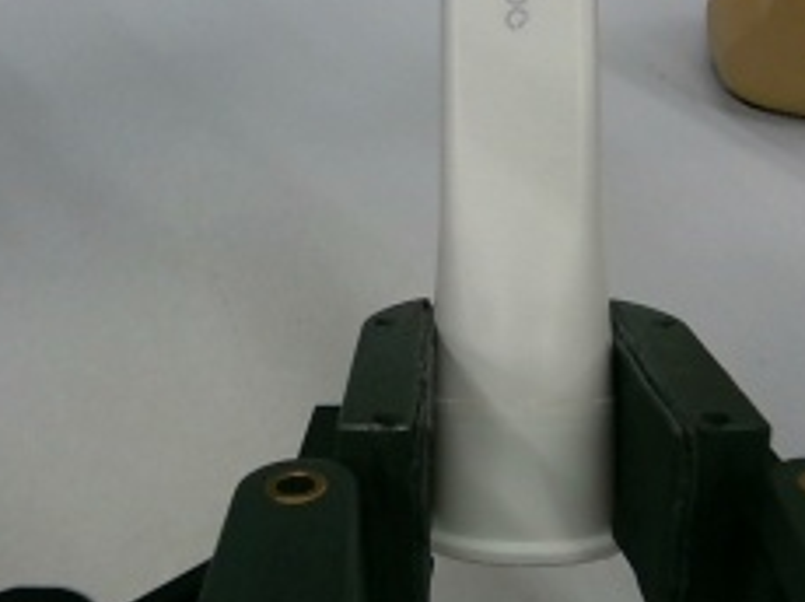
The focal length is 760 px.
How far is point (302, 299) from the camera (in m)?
0.189
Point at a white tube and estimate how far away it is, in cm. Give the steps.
Pixel: (519, 271)
Endpoints: (442, 229), (600, 229)
Size in pixels = 600 - 442 = 158 px
Actual size ≈ 1.6 cm
Distance from the camera = focal length · actual size / size in pixels = 760 · 1.6 / 158 = 7.7 cm
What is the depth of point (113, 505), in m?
0.156
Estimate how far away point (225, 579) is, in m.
0.058
